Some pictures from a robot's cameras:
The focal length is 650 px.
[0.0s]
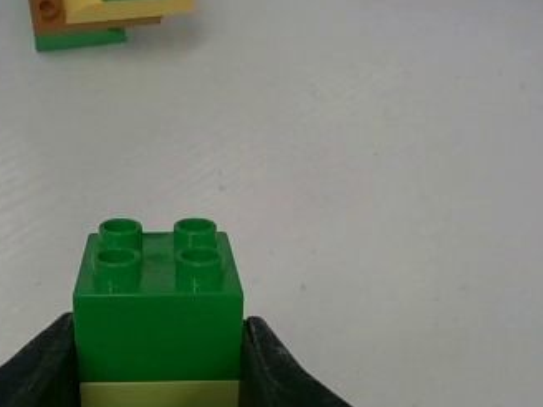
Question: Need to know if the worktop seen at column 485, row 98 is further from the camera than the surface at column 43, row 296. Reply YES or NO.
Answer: YES

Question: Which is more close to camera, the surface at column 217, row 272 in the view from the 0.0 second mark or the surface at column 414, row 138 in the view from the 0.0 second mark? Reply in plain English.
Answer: Pretty sure it's the surface at column 217, row 272 in the view from the 0.0 second mark.

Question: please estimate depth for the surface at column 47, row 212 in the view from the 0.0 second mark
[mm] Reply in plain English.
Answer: It's 310 millimetres away.

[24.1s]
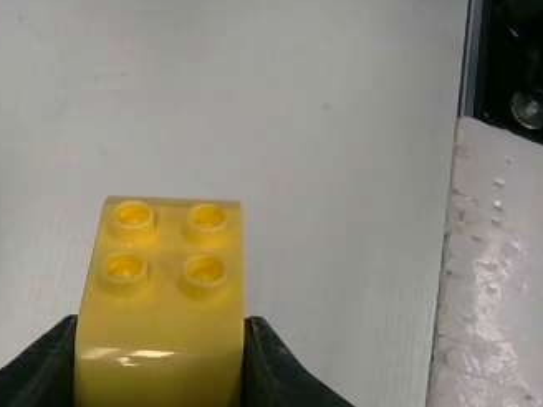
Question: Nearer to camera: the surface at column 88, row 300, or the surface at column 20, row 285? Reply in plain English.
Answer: The surface at column 88, row 300 is closer to the camera.

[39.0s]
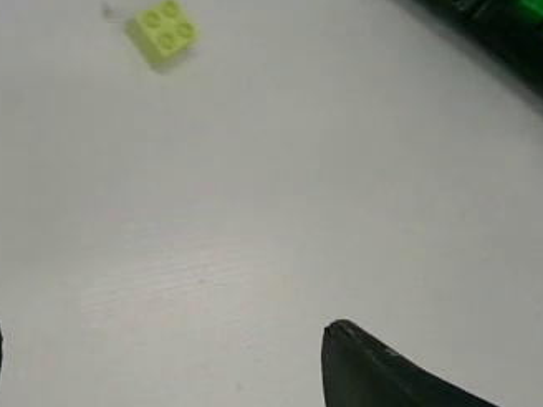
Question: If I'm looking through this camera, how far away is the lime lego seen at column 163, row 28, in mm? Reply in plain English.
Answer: Its depth is about 402 millimetres.

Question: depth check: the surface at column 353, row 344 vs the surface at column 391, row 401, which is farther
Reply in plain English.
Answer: I'd go with the surface at column 353, row 344.

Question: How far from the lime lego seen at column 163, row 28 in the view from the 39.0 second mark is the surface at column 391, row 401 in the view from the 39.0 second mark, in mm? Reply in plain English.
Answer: 342 millimetres

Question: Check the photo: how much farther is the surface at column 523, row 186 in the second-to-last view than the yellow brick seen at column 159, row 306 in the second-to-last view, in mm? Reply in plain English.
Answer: Something like 343 millimetres.

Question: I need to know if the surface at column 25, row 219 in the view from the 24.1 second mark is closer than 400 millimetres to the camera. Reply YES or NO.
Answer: YES

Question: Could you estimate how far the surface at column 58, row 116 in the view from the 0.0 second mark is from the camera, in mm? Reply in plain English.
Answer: Roughly 321 millimetres.

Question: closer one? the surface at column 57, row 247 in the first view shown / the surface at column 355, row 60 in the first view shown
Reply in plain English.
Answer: the surface at column 57, row 247 in the first view shown

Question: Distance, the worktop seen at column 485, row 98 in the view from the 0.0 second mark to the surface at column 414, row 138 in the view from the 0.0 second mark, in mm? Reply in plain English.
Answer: Just about 53 millimetres.

